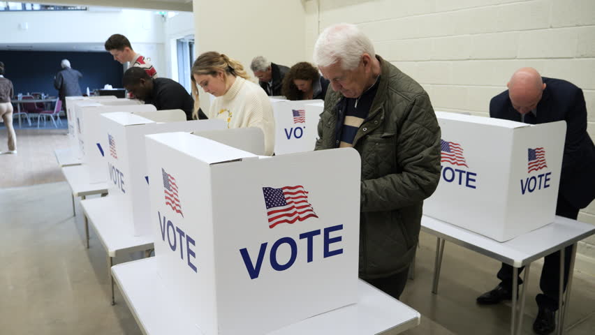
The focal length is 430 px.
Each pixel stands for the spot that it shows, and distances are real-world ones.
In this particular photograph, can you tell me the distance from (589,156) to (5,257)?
3523 mm

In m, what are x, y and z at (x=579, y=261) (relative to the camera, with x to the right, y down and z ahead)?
(1.77, 0.59, 2.72)

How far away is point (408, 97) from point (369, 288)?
1.72 feet

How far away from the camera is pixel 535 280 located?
257 centimetres

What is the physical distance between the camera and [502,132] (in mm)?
1533

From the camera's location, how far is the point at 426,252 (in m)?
3.01

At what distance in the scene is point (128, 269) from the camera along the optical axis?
4.17ft

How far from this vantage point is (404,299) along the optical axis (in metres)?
2.40

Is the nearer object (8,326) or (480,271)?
(8,326)

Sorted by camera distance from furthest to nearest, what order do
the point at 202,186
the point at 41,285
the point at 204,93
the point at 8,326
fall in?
the point at 204,93 > the point at 41,285 > the point at 8,326 > the point at 202,186

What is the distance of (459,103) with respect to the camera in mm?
3361

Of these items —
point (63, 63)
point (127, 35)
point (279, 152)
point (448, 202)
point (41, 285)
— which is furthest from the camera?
point (127, 35)

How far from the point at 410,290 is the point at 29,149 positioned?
6.45 metres

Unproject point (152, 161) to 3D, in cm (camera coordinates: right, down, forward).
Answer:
(-37, -2, 111)

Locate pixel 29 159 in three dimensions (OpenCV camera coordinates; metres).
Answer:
(-3.71, -0.11, 6.01)

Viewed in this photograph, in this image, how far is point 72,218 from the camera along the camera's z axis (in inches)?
146

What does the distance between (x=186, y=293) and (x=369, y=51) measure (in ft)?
2.55

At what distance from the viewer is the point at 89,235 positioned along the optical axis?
3.35 m

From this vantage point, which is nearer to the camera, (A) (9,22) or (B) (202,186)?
(B) (202,186)

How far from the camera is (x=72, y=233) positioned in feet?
11.1

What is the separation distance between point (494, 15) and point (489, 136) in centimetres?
182

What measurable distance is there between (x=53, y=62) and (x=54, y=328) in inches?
527
